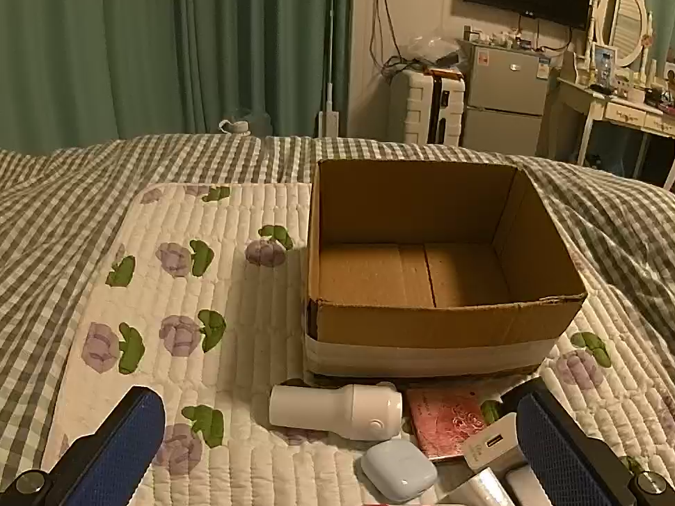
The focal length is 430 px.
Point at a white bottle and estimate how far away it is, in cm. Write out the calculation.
Position in the image: (335, 406)
Endpoints: (268, 415), (402, 413)
Size in pixels = sqrt((402 - 268)^2 + (415 - 413)^2) = 134 px
Real size ≈ 9.9 cm
Depth = focal length * real size / size in pixels = 430 * 9.9 / 134 = 31.8 cm
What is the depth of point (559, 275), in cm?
33.9
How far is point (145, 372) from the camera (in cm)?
32.5
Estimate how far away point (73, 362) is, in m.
0.276
